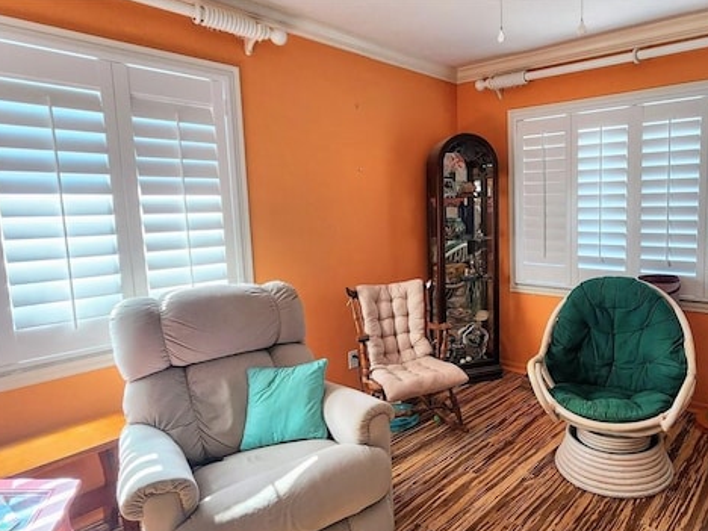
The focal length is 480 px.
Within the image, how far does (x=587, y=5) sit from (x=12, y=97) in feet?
9.32

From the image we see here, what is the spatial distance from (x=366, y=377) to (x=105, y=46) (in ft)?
7.03

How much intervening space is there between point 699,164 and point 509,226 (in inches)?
54.5

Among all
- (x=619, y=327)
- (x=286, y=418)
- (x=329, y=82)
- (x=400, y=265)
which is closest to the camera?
(x=286, y=418)

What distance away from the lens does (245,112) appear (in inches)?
107

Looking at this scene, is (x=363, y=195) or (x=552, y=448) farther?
(x=363, y=195)

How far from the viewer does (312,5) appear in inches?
104

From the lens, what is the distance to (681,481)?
229 centimetres

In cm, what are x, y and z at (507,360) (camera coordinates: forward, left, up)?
(402, -132, -82)

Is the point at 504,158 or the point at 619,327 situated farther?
the point at 504,158

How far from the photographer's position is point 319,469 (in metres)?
1.69

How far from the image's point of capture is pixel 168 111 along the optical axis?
2449mm

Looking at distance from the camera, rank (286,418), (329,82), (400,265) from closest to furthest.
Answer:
(286,418) → (329,82) → (400,265)

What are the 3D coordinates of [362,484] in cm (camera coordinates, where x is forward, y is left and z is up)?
(175, -3, -80)

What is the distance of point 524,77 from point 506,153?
591mm

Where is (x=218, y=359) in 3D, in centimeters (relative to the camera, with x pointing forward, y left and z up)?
(220, 60, -42)

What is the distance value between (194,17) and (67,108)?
73 centimetres

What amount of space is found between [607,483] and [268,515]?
5.49 ft

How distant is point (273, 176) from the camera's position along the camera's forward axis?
9.40 ft

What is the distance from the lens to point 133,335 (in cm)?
203

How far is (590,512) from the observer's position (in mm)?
2129

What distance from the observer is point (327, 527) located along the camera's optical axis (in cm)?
169

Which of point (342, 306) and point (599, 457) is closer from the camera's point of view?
point (599, 457)
